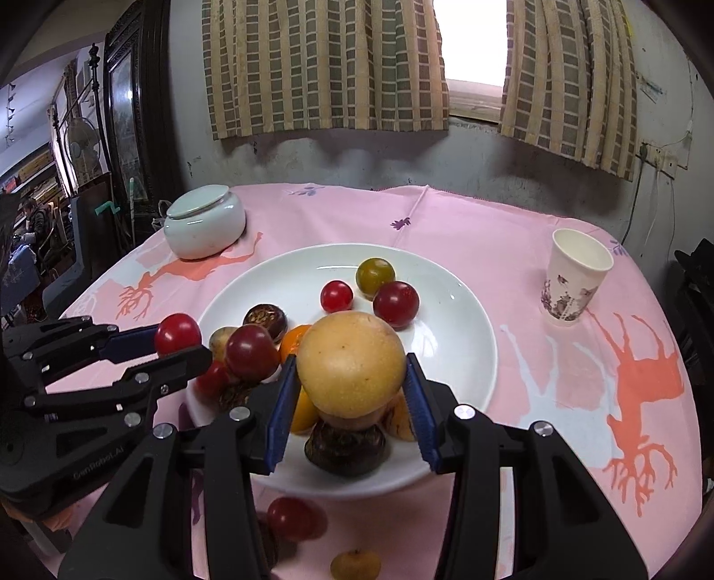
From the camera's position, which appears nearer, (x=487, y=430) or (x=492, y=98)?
(x=487, y=430)

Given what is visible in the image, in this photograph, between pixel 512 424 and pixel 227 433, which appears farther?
pixel 512 424

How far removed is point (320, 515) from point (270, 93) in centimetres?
110.8

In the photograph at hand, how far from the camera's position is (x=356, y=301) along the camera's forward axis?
27.3 centimetres

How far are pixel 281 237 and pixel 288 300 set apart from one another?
0.135 metres

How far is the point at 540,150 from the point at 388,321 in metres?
0.823

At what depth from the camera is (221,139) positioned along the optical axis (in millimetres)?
1001

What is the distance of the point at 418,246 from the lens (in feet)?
1.082

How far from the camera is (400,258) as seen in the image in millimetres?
286

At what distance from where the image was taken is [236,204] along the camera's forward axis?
1.236 ft

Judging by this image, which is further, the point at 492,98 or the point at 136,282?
the point at 492,98

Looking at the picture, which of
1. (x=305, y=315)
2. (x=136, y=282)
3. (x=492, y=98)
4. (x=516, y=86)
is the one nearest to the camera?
(x=305, y=315)

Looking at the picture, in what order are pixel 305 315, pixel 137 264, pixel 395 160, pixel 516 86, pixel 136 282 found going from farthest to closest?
pixel 395 160 → pixel 516 86 → pixel 137 264 → pixel 136 282 → pixel 305 315

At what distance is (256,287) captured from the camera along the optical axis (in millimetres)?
277

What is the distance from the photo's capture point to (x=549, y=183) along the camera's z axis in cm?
67.3

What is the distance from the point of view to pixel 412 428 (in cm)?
14.5

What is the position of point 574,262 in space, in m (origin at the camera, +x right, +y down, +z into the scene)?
(0.191, -0.025, 0.179)

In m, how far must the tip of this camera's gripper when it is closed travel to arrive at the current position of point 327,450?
0.059

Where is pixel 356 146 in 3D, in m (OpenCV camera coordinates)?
(0.009, -0.504, 0.860)

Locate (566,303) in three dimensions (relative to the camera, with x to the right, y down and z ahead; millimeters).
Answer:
(205, 11, 207)

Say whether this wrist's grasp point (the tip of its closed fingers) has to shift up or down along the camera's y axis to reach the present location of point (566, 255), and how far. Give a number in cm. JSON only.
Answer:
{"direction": "up", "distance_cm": 6.7}

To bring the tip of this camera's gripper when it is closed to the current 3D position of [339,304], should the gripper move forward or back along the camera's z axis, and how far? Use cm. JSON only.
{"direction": "forward", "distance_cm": 11.8}

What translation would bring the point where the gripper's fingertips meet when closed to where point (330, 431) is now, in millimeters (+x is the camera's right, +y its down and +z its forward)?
(-15, 47, 18)

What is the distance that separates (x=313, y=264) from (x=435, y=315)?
141 mm

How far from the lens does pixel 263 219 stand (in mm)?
420

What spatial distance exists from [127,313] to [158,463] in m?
0.343

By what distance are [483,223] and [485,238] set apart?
0.043m
